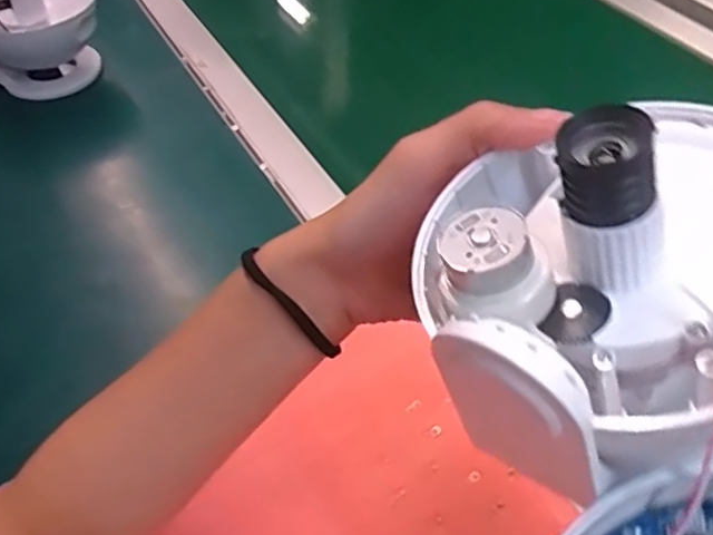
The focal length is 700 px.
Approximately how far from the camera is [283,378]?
297 millimetres

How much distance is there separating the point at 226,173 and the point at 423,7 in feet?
3.193

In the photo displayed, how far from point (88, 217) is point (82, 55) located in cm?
21.3

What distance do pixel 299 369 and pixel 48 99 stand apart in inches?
19.51

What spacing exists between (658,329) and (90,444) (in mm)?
232

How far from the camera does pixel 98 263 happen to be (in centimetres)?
50.3

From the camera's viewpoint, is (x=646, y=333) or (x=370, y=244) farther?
(x=370, y=244)

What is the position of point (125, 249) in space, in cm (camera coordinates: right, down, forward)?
(-16.8, -1.3, 50.3)

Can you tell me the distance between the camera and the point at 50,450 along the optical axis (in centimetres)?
30.5

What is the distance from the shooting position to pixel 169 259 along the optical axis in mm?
497

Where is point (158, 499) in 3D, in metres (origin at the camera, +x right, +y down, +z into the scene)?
(-0.084, 0.099, 0.296)

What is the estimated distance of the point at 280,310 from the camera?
0.285 m

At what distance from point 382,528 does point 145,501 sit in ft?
0.423

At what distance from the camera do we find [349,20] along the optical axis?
55.88 inches

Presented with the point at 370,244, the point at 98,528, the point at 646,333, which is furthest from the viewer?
the point at 98,528

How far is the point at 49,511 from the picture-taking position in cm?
28.6

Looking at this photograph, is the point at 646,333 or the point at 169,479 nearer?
the point at 646,333

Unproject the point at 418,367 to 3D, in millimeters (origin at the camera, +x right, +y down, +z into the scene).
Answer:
(37, 60, 418)

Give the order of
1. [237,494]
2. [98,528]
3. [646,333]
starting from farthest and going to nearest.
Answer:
[237,494] → [98,528] → [646,333]

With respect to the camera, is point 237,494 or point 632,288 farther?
point 237,494

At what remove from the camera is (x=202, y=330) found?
0.290 metres

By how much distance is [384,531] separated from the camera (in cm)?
36.0

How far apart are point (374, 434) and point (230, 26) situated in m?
0.680
